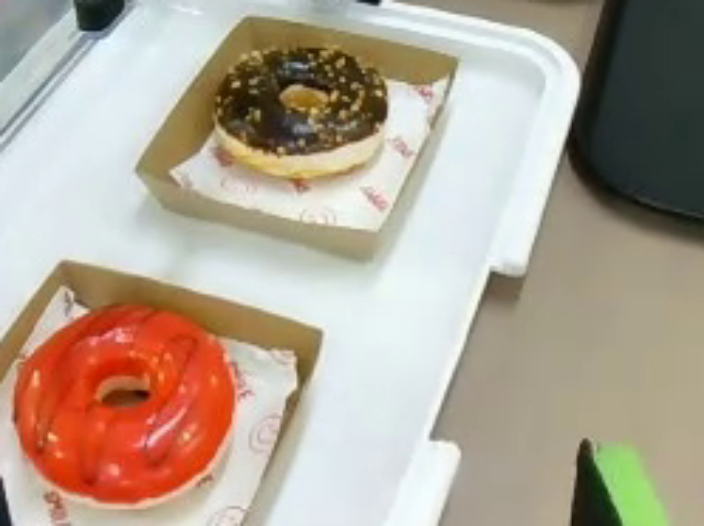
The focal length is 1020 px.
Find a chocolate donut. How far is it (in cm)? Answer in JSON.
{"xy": [301, 108], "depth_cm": 55.2}
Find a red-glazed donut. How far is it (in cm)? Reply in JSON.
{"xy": [122, 397], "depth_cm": 43.1}
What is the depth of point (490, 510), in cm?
40.3
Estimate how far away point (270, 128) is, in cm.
53.9
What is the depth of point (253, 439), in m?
0.424
